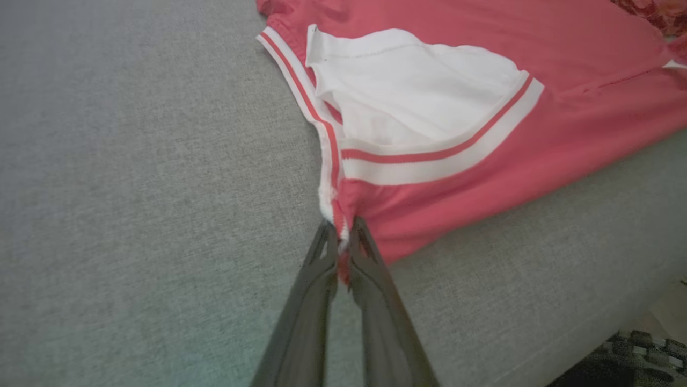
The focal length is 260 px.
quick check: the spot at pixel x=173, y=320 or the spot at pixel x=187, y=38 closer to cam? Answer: the spot at pixel x=173, y=320
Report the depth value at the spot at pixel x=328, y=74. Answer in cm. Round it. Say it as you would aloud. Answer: fifteen centimetres
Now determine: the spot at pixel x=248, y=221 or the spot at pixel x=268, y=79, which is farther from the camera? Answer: the spot at pixel x=268, y=79
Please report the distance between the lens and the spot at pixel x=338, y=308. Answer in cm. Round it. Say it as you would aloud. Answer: eleven centimetres
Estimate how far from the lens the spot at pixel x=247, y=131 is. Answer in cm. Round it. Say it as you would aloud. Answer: fourteen centimetres
